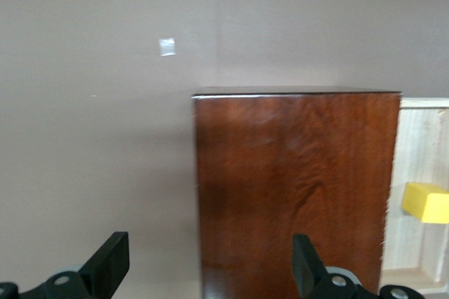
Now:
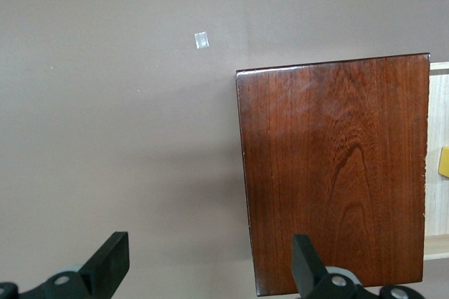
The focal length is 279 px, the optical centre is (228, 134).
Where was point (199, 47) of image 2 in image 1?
[163, 54]
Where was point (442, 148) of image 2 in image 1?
[407, 183]
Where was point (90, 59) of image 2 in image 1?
[39, 56]
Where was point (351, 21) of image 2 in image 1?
[327, 41]
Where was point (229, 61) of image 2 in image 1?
[196, 72]
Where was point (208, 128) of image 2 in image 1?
[169, 142]
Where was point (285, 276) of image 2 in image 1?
out of view
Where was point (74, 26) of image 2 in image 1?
[20, 16]
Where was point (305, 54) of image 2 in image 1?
[277, 71]
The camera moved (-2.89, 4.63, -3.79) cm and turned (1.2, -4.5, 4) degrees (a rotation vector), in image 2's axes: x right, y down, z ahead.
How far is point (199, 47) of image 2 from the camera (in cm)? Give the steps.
Match in image 1: (163, 54)
Lens distortion: small
Corrected for the turn = (163, 54) rotated by (-1.2, 4.5, -4) degrees = (181, 65)
Parallax in x = 181 − 199 = -18 px
Pixels from centre = 181 − 228 = -47 px
Depth = (focal length × move right − pixels from centre × move ahead) / parallax = (279 × (-2.89) − (-47) × (-3.79)) / (-18) = (-806.31 − 178.13) / (-18) = -984.44 / (-18) = 54.7 cm
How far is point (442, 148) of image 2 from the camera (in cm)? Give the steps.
Match in image 1: (407, 183)
Lens distortion: small
Corrected for the turn = (407, 183) rotated by (-1.2, 4.5, -4) degrees = (444, 178)
Parallax in y = 178 − 148 = 30 px
Pixels from centre = 178 − 134 = 44 px
Depth = (focal length × move down − pixels from centre × move ahead) / parallax = (279 × 4.63 − 44 × (-3.79)) / 30 = (1291.77 − (-166.76)) / 30 = 1458.53 / 30 = 48.6 cm
